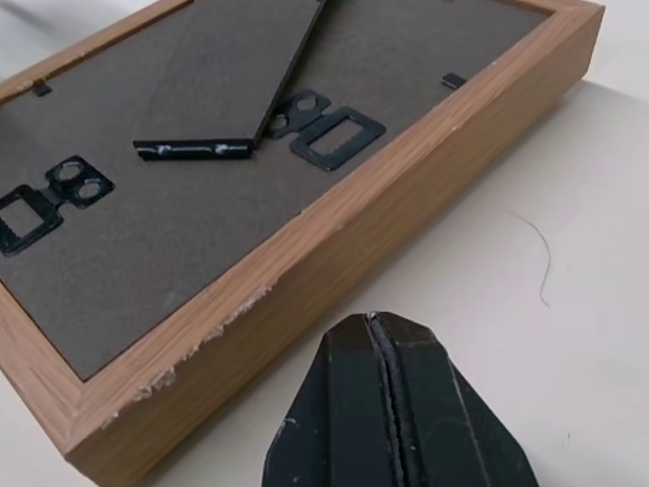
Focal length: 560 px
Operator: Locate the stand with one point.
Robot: [251, 44]
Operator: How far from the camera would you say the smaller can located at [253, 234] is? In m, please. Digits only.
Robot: Not in view.
